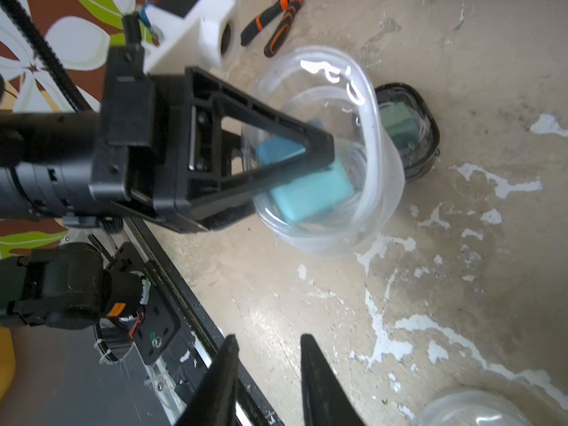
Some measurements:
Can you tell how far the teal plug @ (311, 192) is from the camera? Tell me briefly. Somewhere near 12.8 cm.
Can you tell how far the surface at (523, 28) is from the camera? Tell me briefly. Somewhere near 28.2 cm.
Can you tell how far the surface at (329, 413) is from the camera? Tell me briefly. Somewhere near 6.1 cm.
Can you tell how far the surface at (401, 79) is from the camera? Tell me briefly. Somewhere near 31.8 cm.
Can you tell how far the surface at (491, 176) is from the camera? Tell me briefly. Somewhere near 25.1 cm.
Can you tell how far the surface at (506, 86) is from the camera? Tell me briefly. Somewhere near 27.1 cm.
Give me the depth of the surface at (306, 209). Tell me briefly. About 12.7 cm.
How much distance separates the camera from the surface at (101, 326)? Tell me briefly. It's roughly 34.8 cm from the lens.
